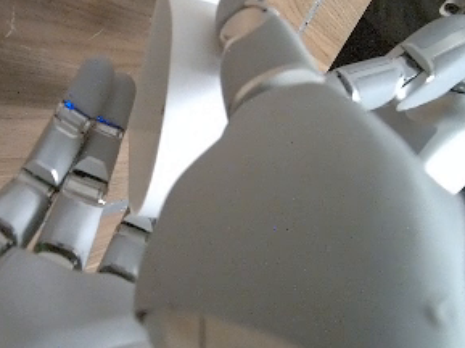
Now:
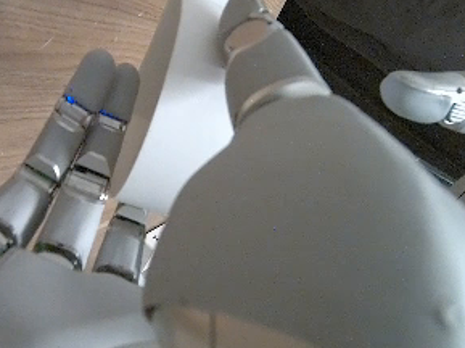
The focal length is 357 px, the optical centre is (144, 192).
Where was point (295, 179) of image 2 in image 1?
moved
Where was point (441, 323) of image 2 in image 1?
on the gripper
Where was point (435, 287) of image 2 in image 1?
on the gripper
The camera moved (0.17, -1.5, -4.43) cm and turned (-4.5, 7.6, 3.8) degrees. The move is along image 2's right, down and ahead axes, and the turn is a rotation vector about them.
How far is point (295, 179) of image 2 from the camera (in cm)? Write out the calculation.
In image 1: it moved, so can't triangulate
Depth by eye ≈ 6.2 cm
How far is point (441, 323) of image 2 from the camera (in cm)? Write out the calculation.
In image 1: it moves with the camera, so can't triangulate
Depth by eye ≈ 4.5 cm
